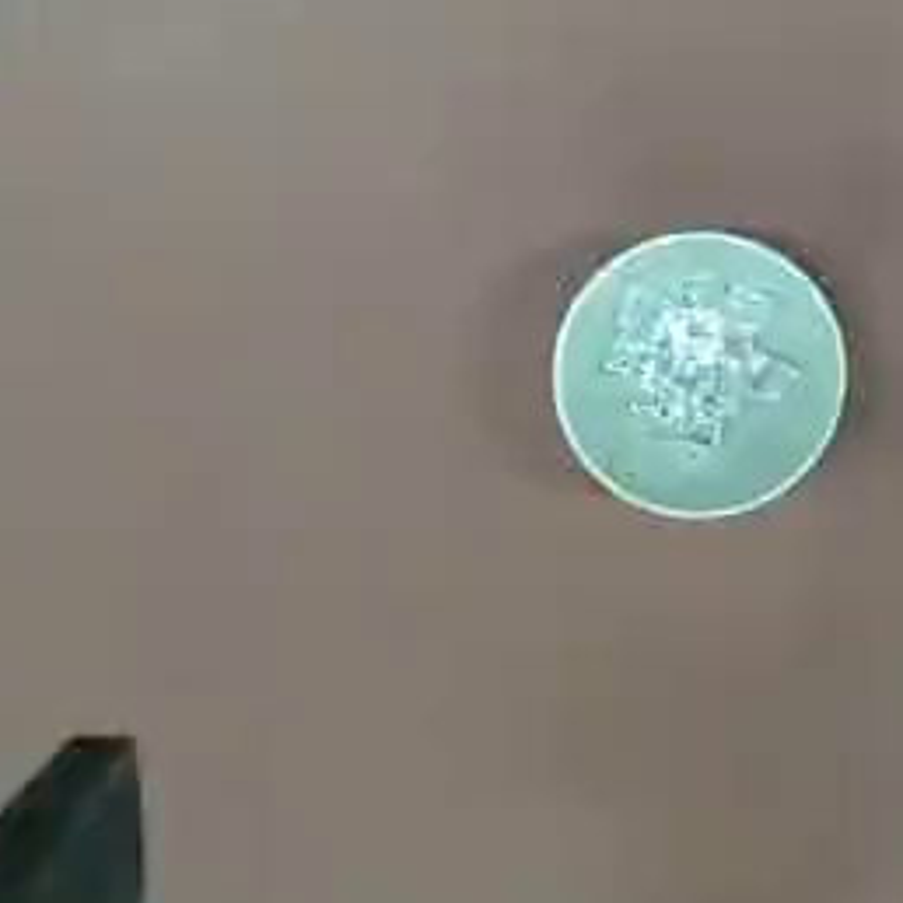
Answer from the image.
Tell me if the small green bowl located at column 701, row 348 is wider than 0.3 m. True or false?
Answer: false
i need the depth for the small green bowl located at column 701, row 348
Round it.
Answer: 0.57 m
